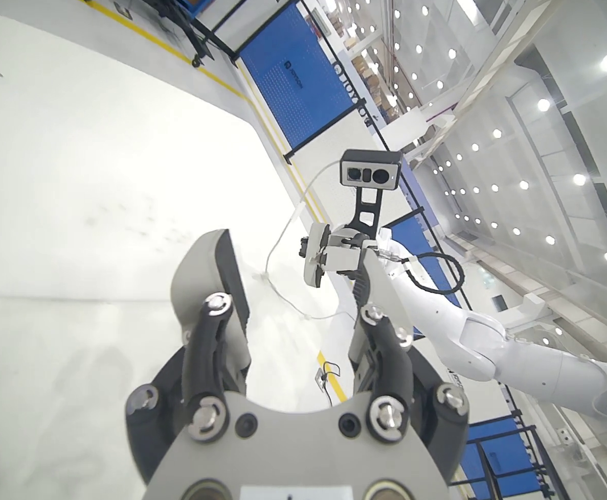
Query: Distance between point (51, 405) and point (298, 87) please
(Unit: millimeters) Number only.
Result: 3517
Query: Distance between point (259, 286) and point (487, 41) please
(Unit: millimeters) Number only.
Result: 5783
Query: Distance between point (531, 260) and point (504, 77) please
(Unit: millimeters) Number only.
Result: 4046
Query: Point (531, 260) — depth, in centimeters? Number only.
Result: 551.0
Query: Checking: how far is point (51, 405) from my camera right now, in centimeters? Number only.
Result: 15.2
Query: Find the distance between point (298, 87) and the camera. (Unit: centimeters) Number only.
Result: 297.8
